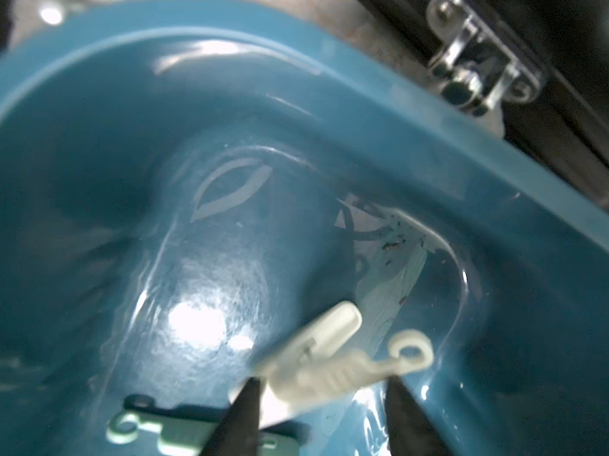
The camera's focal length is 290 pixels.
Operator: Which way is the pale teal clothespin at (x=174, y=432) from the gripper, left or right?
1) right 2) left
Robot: 2) left
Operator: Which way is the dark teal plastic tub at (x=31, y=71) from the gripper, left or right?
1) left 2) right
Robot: 1) left
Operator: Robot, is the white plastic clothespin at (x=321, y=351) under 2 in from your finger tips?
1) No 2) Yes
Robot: 2) Yes
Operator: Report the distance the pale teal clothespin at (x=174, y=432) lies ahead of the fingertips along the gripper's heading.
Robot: 1.0 cm
